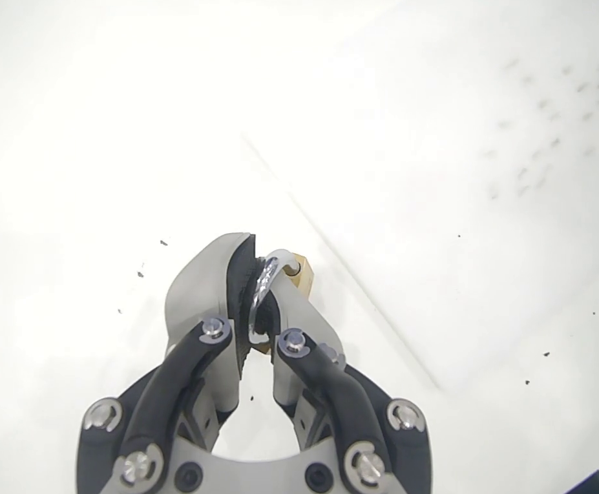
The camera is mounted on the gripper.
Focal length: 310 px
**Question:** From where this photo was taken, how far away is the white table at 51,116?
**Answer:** It's about 18.0 centimeters away.

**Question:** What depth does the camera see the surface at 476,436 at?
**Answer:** Maybe 18.4 centimeters.

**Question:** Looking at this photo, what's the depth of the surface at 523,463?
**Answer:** Roughly 18.5 centimeters.

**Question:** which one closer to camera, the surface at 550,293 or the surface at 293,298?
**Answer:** Closer: the surface at 293,298

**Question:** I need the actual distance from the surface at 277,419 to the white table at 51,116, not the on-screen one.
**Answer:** The distance is about 23.8 centimeters.

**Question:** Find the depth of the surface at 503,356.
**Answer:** Depth: 18.7 centimeters.

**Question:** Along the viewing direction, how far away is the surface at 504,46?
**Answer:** Close to 20.1 centimeters.

